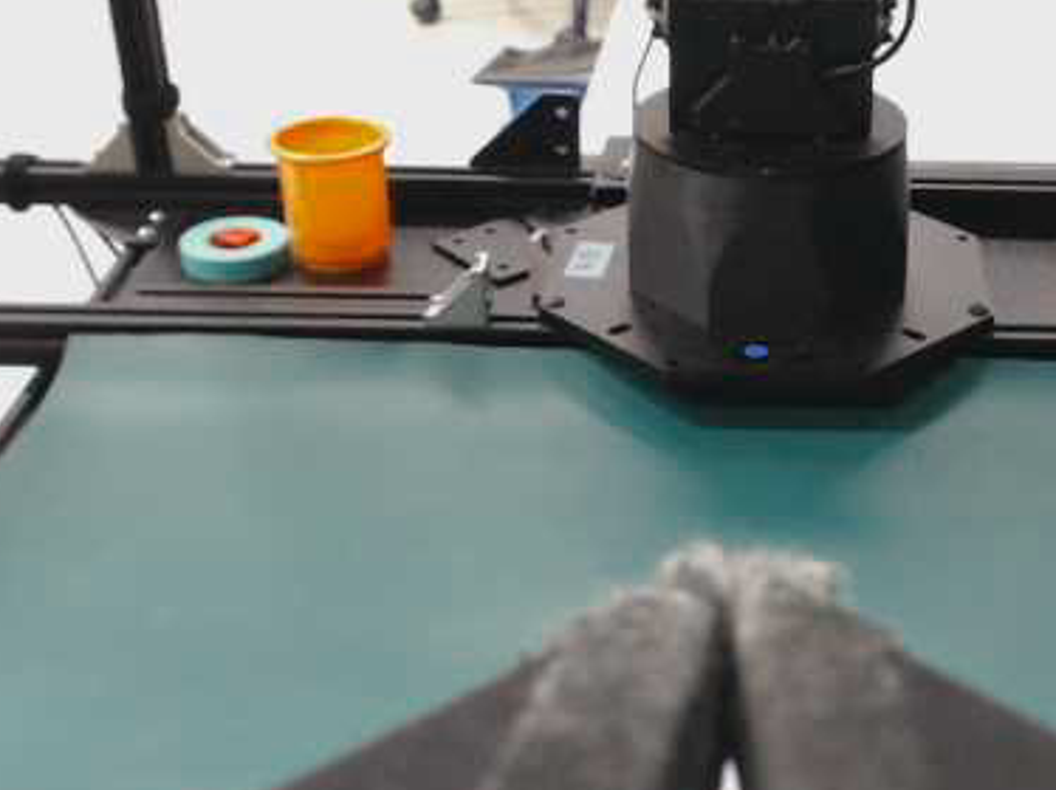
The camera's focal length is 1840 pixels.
Would you say the orange cup is wider than 95 mm?
Answer: No.
